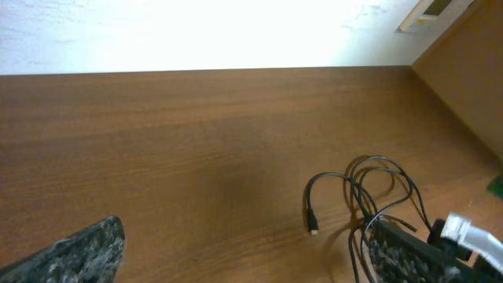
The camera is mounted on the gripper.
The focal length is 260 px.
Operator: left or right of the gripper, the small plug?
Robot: Right.
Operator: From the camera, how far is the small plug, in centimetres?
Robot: 45.4 centimetres.
